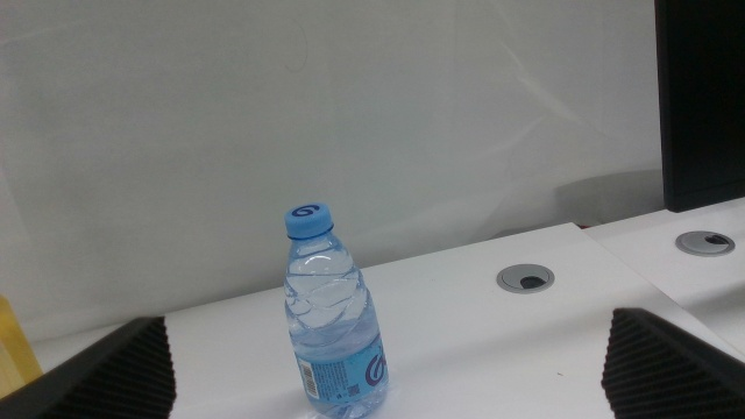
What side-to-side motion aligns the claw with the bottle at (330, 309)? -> left 3.5 cm
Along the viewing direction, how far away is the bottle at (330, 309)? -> ~37.2 cm
